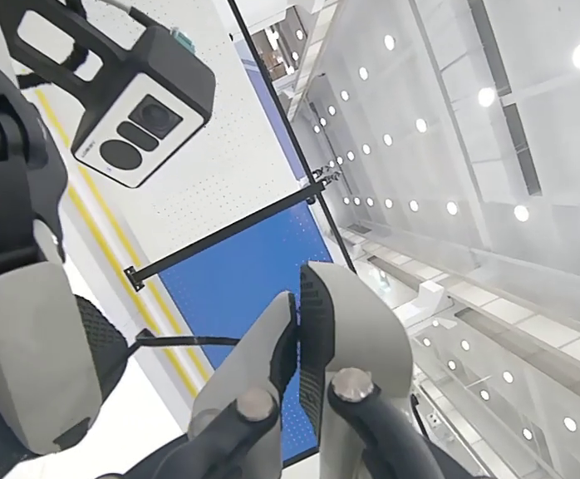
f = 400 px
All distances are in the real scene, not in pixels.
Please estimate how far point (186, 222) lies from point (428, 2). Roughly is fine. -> That's roughly 450 centimetres.
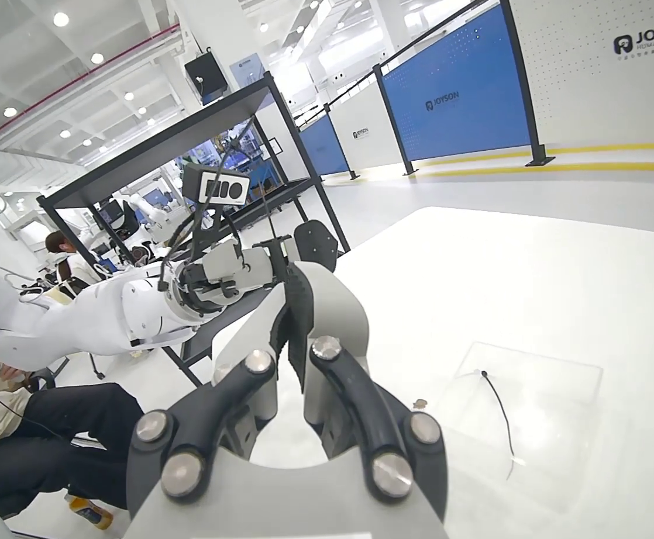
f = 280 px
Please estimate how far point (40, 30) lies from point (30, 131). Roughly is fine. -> That's roughly 138 centimetres.
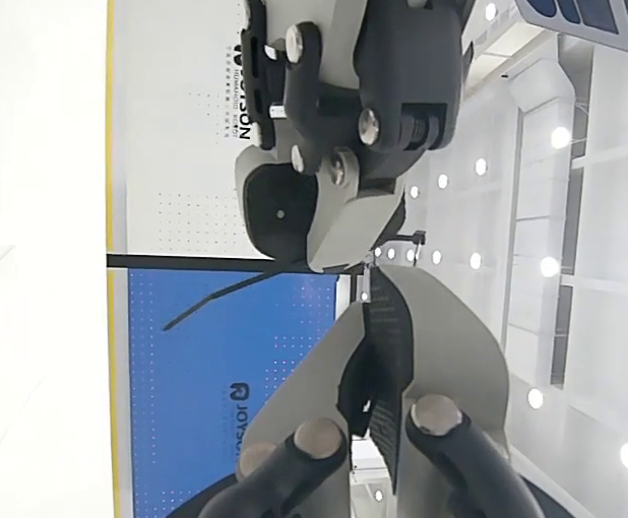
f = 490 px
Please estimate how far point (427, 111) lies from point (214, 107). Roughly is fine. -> That's roughly 168 centimetres.
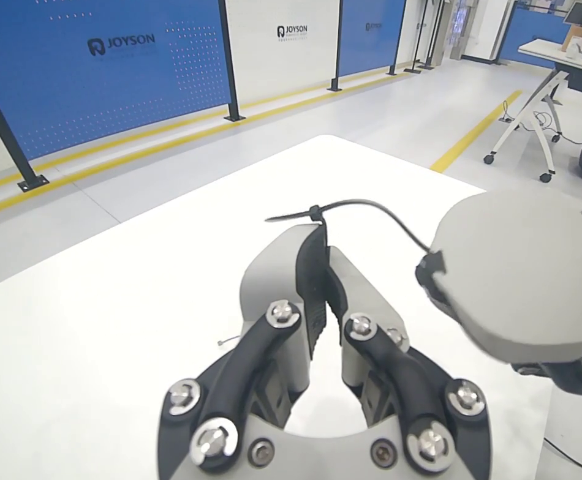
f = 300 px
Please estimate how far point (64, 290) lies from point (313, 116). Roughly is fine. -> That's roughly 279 centimetres.
